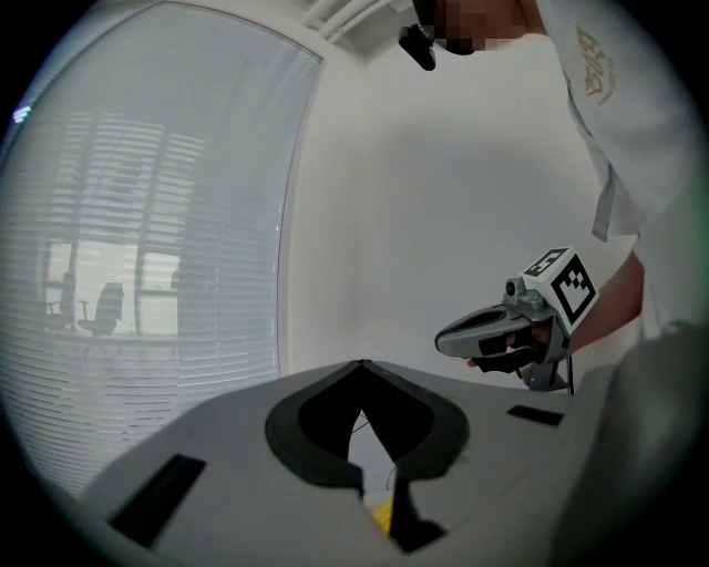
**What's the as-the-crow-flies distance from point (311, 367) to point (410, 182) (cm)? No need to be exact. Leave out the unit.**
69

**How do point (311, 367) and point (261, 361) compare, which is closer to the camera?**
point (261, 361)

**Find the distance between point (230, 380) and point (420, 290). [cm] No need to be exact. Leave out the unit.**
57

**Depth reading at point (410, 182) (cm)? No need to be exact. Leave out the unit.**
50

